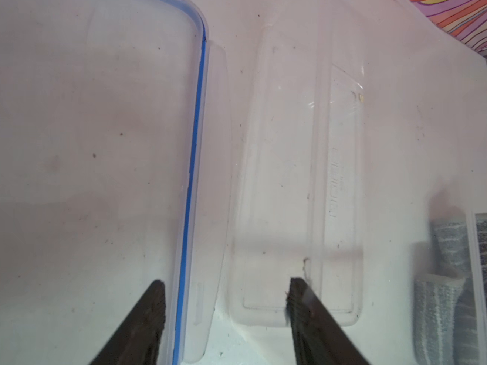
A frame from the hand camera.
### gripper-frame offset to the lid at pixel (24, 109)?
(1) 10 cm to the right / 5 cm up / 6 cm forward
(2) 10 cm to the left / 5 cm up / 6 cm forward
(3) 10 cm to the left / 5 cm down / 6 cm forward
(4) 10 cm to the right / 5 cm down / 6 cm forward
(2) 10 cm to the left / 5 cm up / 6 cm forward

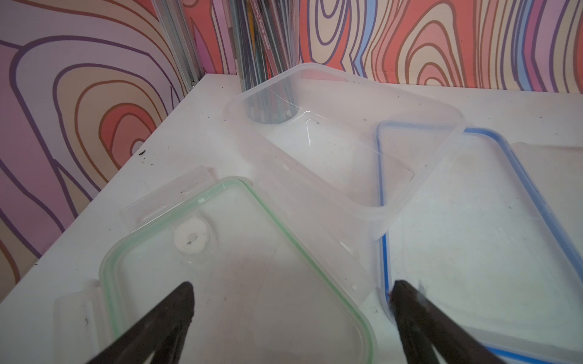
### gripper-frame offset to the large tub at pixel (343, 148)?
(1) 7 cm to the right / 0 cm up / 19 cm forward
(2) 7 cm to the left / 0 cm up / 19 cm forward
(1) 7 cm to the right / 0 cm up / 19 cm forward

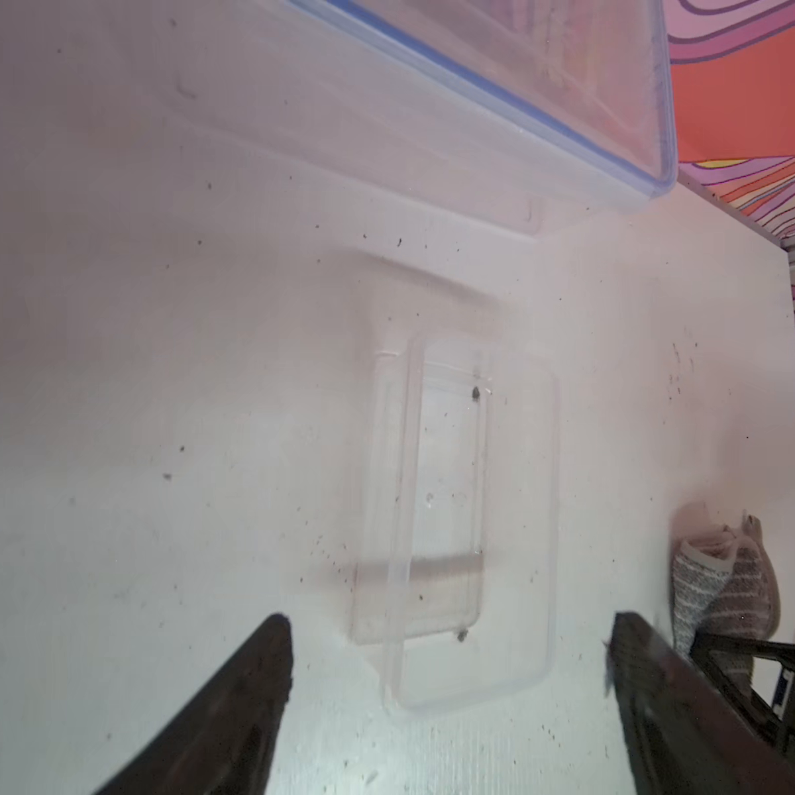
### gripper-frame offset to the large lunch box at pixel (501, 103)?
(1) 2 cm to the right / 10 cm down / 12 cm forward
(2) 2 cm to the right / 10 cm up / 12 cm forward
(2) 2 cm to the right / 10 cm up / 12 cm forward

